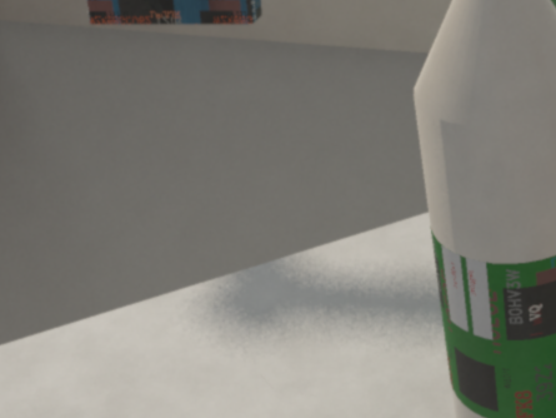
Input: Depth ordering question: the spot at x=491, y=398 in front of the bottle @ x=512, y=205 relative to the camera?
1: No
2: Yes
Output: 1
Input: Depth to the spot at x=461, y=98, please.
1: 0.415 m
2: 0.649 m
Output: 1
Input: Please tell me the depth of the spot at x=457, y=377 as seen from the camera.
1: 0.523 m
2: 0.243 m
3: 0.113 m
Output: 1
